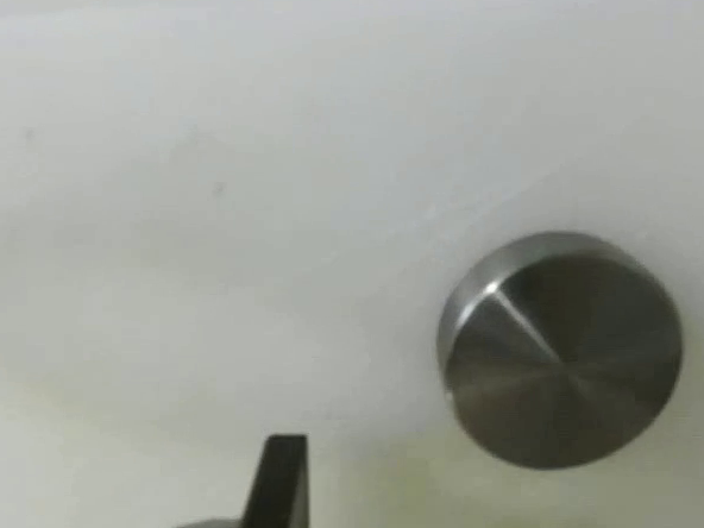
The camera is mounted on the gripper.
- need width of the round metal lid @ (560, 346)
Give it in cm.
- 4.5 centimeters wide.
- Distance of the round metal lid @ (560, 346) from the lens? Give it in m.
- About 0.165 meters from the camera.
